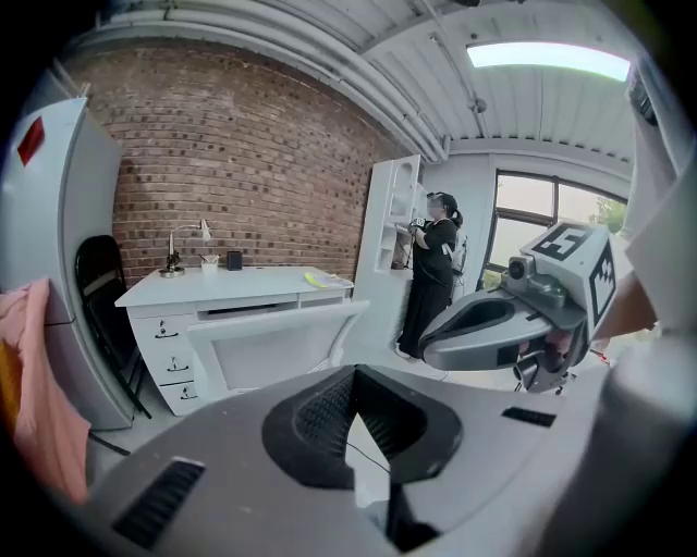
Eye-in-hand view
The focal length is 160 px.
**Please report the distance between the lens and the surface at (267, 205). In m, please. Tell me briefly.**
Roughly 1.1m.

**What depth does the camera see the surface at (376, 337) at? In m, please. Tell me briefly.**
1.7m.

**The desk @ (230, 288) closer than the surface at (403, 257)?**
Yes.

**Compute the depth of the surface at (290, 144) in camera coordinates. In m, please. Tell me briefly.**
It's roughly 1.0m from the lens.

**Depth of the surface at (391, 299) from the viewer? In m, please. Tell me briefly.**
Roughly 1.5m.

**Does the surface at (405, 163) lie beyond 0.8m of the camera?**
Yes.

